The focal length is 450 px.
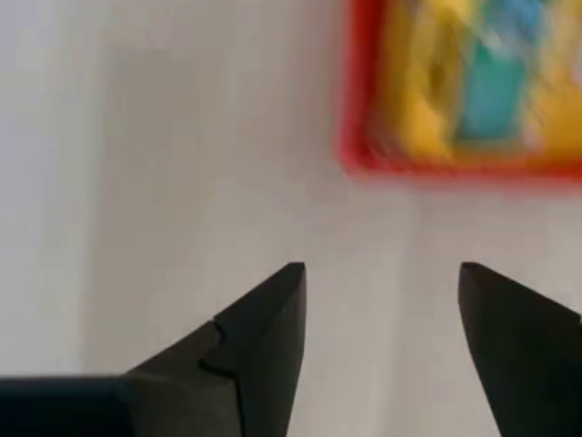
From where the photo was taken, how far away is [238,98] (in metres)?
0.20

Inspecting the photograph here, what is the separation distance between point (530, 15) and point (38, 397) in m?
0.17

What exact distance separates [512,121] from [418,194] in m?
0.06

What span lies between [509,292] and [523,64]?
0.352 feet

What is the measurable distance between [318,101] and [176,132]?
0.06m

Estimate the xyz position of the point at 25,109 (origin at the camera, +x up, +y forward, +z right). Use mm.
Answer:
(45, 197, -108)

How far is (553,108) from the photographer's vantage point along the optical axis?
0.16 meters

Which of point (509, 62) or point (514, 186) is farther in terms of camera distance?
point (514, 186)

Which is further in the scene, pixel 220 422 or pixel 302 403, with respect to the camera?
pixel 302 403

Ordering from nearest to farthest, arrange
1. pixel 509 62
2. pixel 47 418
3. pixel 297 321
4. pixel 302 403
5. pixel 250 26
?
pixel 47 418 < pixel 297 321 < pixel 509 62 < pixel 250 26 < pixel 302 403

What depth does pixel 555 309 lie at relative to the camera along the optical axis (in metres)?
0.07

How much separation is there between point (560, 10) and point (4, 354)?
0.26m

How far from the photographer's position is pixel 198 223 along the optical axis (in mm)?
204

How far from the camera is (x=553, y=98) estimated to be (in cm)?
16.1

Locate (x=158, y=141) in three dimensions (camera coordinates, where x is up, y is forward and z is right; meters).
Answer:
(0.033, 0.199, -0.056)

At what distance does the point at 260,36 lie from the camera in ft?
0.63

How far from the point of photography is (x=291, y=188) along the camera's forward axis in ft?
0.66

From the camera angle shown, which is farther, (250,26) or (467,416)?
(467,416)

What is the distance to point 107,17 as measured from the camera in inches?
7.55

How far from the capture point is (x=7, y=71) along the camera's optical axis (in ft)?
0.64

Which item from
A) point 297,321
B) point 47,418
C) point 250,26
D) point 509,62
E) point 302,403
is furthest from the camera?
point 302,403

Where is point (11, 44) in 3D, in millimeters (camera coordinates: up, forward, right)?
(70, 193, -112)

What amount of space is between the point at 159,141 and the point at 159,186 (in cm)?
1.9
